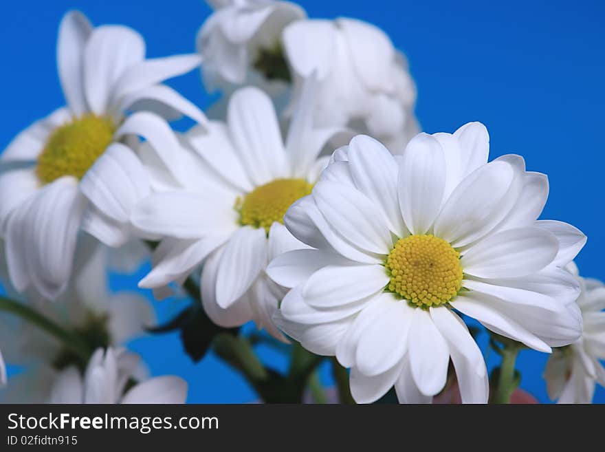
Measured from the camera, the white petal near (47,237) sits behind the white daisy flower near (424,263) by 1.9 inches.
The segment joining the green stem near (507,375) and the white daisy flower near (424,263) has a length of 1.5 inches.
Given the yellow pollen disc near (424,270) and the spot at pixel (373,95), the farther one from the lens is the spot at pixel (373,95).
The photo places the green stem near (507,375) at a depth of 8.7 inches.
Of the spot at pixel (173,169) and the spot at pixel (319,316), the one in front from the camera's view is the spot at pixel (319,316).
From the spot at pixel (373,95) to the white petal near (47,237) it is 3.9 inches.
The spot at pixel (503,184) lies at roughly 7.6 inches from the camera.
